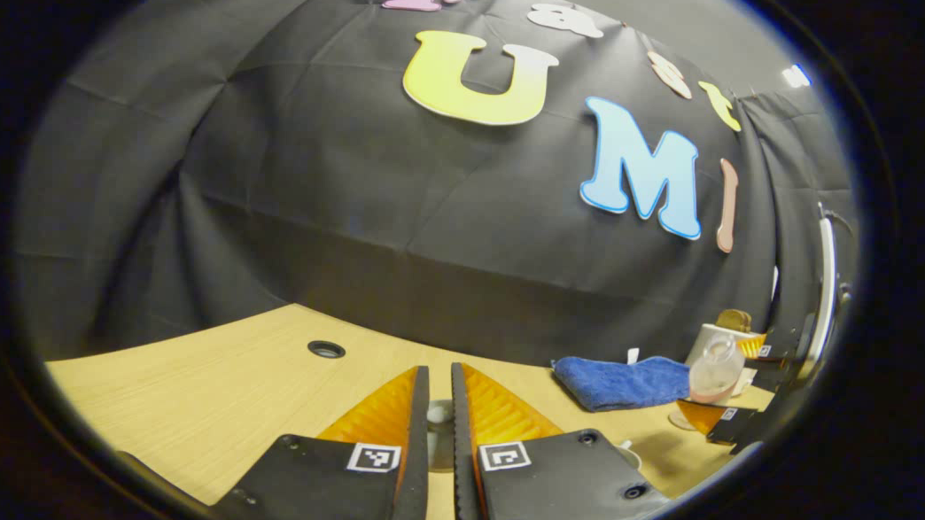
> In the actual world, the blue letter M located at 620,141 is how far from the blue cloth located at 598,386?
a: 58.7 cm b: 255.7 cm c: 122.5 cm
a
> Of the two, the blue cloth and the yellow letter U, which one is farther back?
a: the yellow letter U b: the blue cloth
a
